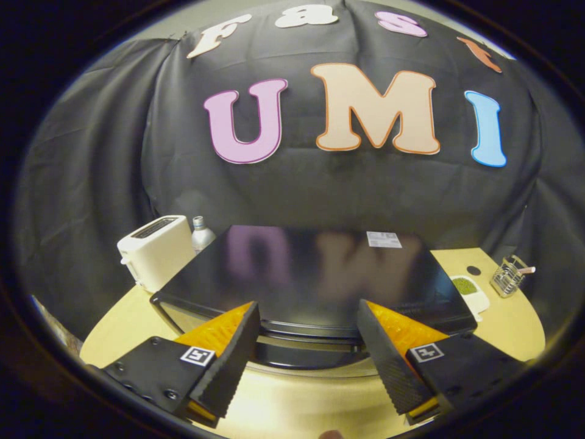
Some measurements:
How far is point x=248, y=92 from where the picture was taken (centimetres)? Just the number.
49.7
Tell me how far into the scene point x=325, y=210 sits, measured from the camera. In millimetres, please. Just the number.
604
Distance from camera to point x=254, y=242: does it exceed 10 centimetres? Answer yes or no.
yes
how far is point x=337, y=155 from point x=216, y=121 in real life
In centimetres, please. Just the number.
42.7
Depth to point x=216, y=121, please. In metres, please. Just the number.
0.566
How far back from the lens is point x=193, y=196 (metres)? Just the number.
0.711
